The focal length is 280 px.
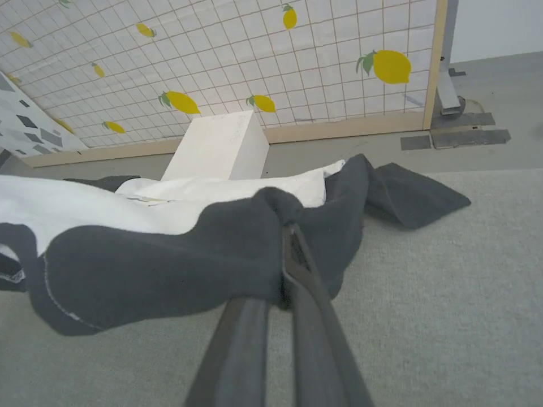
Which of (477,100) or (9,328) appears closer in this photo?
(9,328)

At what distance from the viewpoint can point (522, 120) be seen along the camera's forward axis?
674mm

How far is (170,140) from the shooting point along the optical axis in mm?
1021

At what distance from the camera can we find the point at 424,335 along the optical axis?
7.52 inches

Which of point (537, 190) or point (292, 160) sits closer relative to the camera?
point (537, 190)

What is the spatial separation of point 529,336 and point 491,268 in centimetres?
4.9

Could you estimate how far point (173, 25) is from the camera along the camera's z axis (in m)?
0.659

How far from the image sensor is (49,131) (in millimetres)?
1120

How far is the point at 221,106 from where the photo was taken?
84.0 cm

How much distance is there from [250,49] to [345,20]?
0.229 m

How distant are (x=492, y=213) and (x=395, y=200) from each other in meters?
0.078

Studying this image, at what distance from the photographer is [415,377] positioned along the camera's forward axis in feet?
0.585

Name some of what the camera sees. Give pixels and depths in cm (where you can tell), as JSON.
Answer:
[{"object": "grey desk", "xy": [473, 283], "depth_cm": 20.2}, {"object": "garment", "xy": [77, 203]}]

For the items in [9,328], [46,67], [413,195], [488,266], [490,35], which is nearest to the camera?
[488,266]

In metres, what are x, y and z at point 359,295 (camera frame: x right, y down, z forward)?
(0.069, 0.073, 0.220)

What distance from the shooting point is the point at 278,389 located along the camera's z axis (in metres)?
0.195

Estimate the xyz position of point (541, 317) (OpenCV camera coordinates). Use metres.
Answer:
(0.177, 0.075, 0.177)

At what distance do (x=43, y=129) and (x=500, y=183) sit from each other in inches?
57.59
